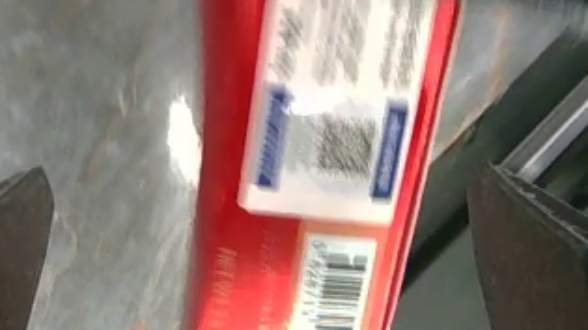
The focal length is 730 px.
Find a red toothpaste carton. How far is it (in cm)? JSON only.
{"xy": [327, 55], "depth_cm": 16.3}
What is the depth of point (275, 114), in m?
0.17
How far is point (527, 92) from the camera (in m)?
0.39
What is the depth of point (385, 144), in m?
0.17
